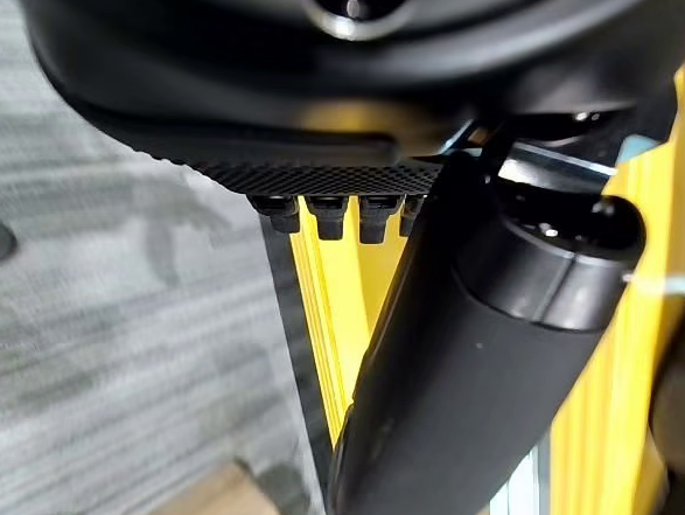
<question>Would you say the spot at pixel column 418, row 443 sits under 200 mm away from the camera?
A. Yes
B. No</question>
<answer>A</answer>
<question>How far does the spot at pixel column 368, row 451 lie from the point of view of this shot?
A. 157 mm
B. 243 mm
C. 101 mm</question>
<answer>C</answer>
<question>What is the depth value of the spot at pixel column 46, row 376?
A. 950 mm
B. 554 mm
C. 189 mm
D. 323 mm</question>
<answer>B</answer>
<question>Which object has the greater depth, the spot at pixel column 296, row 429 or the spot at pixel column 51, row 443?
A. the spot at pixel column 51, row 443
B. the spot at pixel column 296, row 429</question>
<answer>B</answer>
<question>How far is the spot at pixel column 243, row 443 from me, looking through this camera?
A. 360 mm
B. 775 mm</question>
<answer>B</answer>
